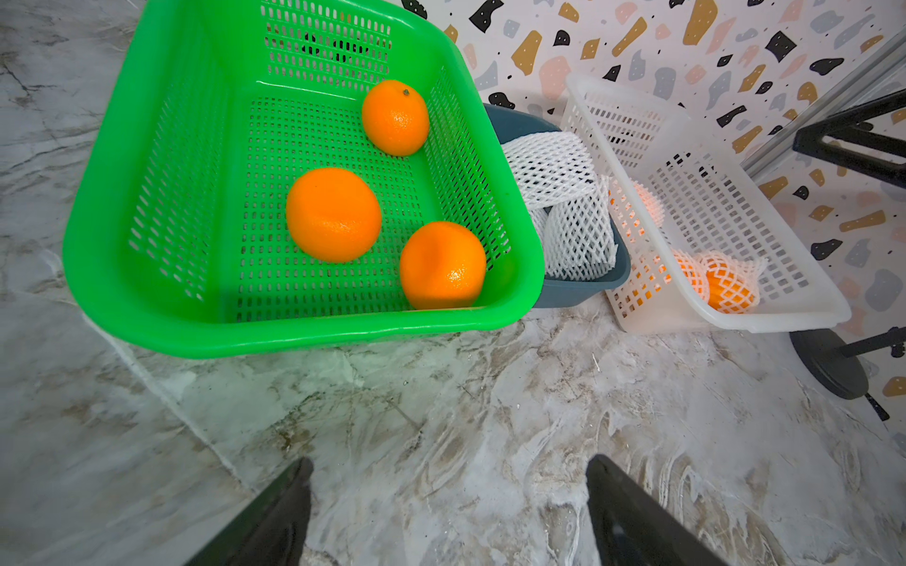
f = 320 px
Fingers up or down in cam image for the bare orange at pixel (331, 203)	Up.
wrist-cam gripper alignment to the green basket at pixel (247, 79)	Left by 214 mm and up by 127 mm.
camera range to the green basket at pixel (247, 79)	338 mm.
